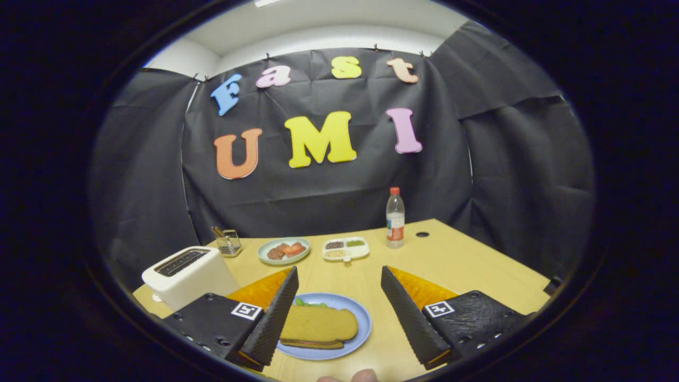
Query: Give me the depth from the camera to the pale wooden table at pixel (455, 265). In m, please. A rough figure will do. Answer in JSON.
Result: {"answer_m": 0.36}
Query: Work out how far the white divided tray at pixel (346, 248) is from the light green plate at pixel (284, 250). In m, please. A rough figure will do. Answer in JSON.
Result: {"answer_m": 0.23}
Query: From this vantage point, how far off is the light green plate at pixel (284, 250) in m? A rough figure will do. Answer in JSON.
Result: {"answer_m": 0.57}
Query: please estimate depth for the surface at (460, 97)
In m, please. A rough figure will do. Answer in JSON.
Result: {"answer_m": 0.71}
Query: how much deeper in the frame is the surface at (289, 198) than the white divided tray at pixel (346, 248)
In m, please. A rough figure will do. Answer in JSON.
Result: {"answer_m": 0.27}
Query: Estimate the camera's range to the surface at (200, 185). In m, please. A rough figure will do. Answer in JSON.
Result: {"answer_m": 0.74}
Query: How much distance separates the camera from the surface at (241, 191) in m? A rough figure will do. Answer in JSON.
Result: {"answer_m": 0.82}
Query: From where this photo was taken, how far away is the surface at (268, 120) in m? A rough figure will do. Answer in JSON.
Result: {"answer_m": 0.81}
